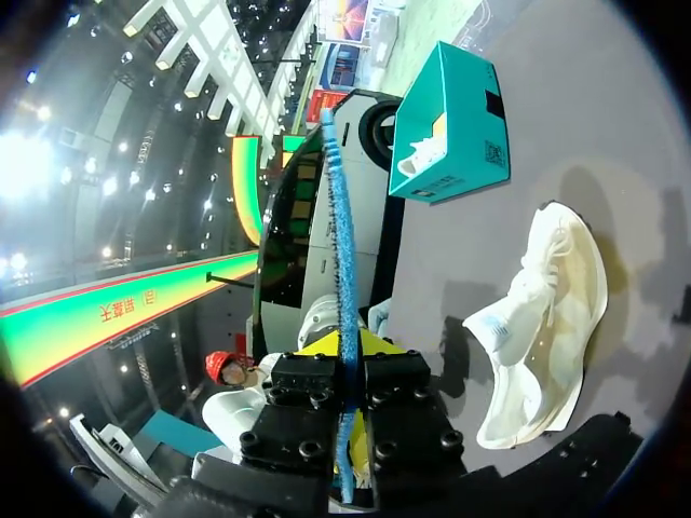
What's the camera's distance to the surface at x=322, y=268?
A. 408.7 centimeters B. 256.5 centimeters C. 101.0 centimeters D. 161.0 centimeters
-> B.
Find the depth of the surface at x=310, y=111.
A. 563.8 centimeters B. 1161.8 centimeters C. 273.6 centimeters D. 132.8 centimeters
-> A.
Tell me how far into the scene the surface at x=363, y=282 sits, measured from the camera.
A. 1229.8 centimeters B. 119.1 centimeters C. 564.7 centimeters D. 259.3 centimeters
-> D.
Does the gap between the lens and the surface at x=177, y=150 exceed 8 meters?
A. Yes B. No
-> B.
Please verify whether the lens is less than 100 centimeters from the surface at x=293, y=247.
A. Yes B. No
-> B.
